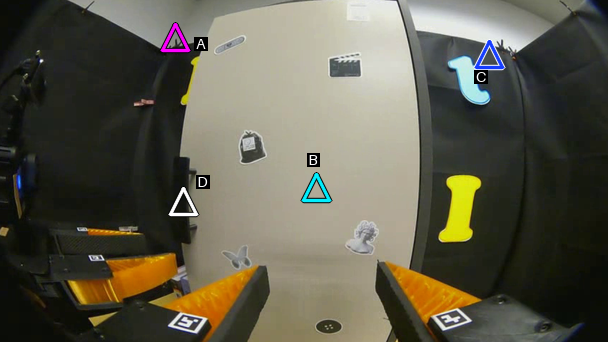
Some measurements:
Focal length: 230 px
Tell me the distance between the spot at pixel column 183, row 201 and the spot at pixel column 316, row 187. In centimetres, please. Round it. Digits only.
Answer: 21
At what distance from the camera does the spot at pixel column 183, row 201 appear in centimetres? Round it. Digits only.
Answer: 32
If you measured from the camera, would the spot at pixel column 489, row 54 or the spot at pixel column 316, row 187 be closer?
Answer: spot at pixel column 316, row 187
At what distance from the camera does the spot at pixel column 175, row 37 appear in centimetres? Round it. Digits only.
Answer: 107
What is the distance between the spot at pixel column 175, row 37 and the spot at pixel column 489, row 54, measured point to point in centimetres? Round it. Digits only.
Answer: 181
